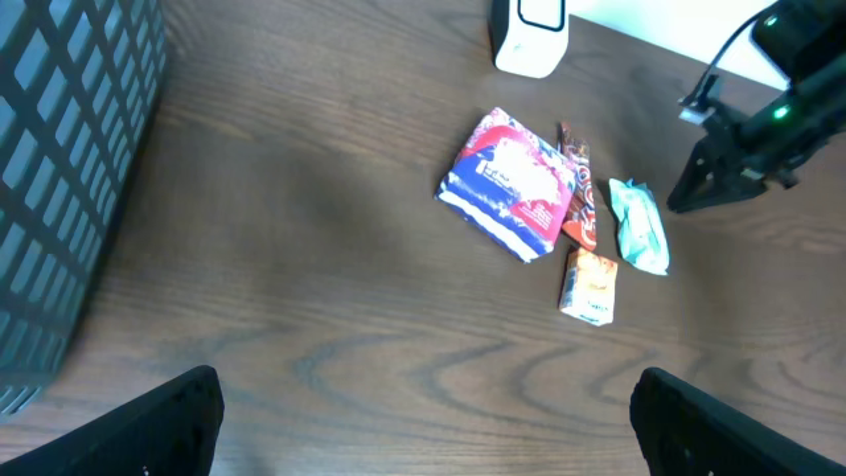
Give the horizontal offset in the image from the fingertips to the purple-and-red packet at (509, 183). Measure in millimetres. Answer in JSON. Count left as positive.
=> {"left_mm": -90}
